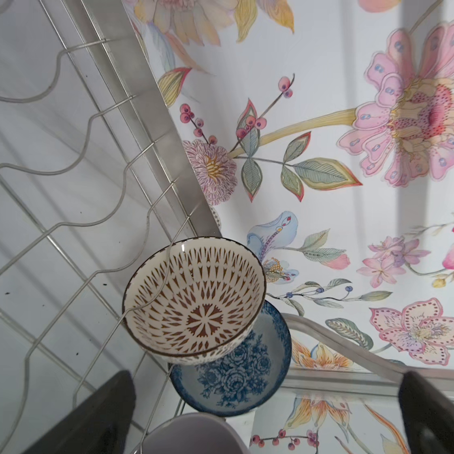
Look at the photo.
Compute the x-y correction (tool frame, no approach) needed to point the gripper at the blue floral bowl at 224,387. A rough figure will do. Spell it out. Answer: Four centimetres to the left, seventeen centimetres down
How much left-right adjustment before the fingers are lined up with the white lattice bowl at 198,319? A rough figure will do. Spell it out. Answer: Six centimetres to the left
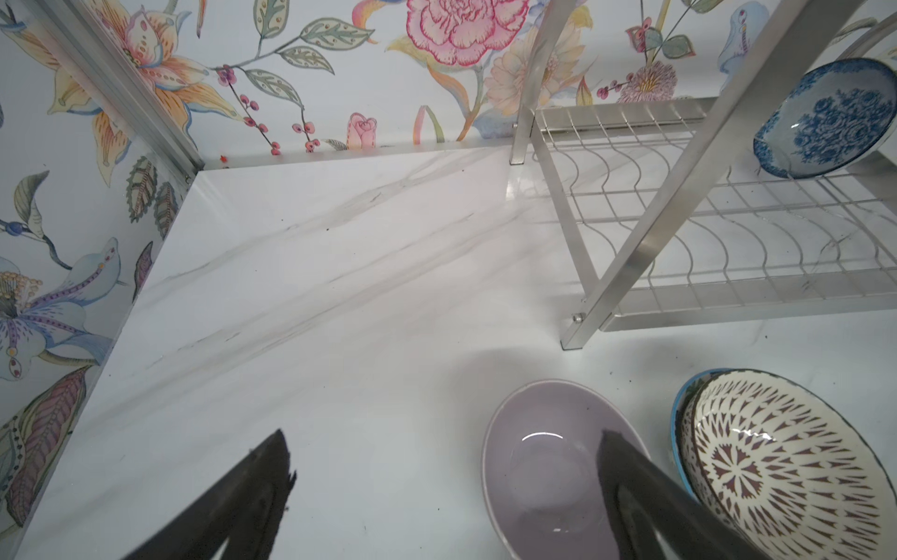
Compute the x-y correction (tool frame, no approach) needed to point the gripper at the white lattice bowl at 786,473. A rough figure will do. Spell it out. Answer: Twenty-six centimetres to the right, fourteen centimetres down
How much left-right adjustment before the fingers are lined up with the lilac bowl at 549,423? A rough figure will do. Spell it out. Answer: Nine centimetres to the right
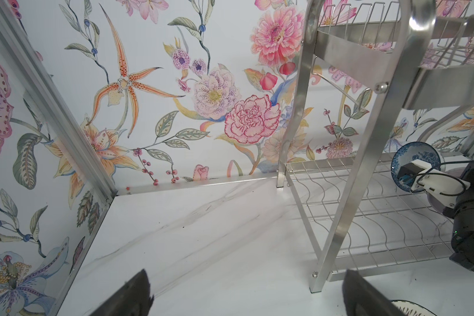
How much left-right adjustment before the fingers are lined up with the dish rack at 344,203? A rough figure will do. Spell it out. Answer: Twelve centimetres to the right
